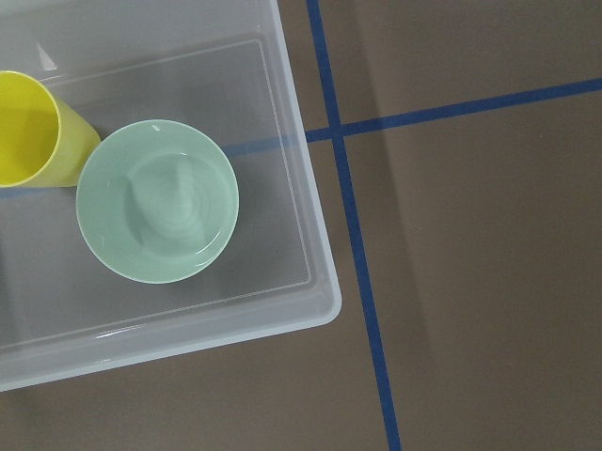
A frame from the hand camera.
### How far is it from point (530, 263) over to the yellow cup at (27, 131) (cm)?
approx. 41.4 cm

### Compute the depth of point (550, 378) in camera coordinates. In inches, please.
approx. 14.0 in

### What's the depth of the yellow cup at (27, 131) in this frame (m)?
approx. 0.339 m

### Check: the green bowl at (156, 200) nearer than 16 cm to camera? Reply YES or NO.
NO

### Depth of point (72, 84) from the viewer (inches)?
approx. 14.4 in

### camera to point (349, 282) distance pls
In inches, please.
approx. 14.1 in

